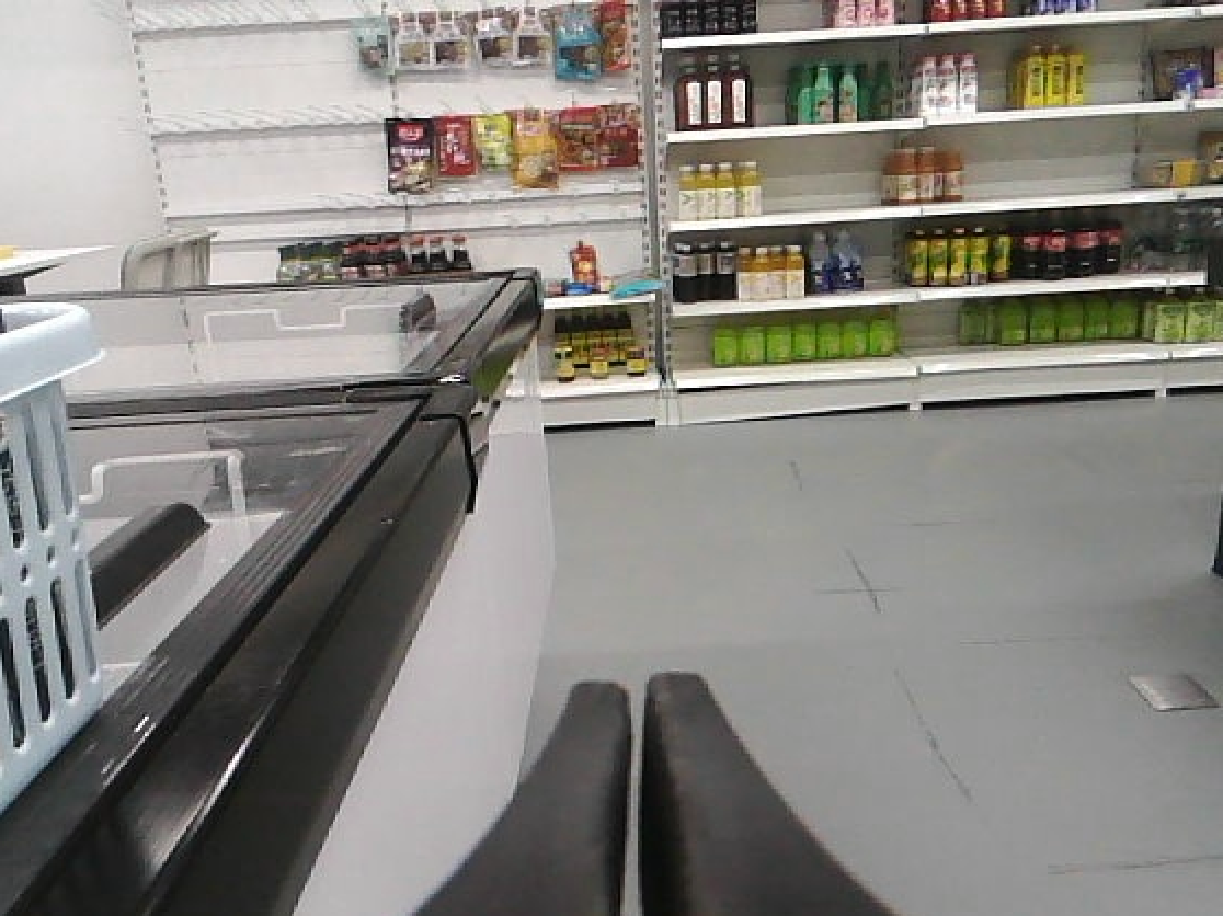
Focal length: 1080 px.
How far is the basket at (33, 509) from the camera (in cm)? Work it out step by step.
Physical size ~ 16.1 cm
Edges: (33, 305), (33, 779)
Size in pixels = 779 - 305 = 474 px
Depth = focal length * physical size / size in pixels = 1080 * 16.1 / 474 = 36.7 cm
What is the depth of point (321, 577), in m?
0.538
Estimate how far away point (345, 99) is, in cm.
402.7
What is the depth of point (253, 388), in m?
0.990
